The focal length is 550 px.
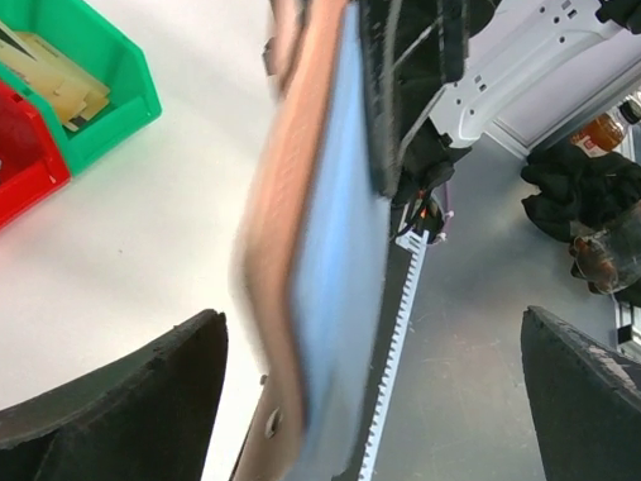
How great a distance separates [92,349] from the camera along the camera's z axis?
1.527 feet

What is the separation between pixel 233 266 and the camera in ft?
1.84

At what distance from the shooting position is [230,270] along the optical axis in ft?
1.83

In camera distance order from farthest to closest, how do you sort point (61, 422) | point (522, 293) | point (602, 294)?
point (602, 294) → point (522, 293) → point (61, 422)

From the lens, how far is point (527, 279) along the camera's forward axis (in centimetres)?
77.7

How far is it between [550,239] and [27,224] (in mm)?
718

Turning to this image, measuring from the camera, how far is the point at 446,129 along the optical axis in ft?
1.88

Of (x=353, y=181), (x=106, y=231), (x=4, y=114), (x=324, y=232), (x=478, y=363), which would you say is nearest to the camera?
(x=324, y=232)

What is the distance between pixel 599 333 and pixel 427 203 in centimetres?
35.3

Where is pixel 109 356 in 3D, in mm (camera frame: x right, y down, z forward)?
(-172, 96, 469)

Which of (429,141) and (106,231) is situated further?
(429,141)

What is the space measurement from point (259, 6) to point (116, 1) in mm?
195

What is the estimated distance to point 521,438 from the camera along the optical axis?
0.63m

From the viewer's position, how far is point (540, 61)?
1.621 ft

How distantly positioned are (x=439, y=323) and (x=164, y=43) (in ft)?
1.51

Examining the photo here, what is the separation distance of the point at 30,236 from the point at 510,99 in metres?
0.45

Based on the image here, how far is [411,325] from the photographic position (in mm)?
633

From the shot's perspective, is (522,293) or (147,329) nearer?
(147,329)

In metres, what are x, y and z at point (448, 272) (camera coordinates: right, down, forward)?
(0.168, 0.042, 0.704)

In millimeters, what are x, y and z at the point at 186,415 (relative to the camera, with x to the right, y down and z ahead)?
(-28, 37, 118)

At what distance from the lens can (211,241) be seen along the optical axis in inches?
22.15

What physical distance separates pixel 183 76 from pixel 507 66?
14.17 inches

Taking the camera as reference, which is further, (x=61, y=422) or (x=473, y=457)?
(x=473, y=457)
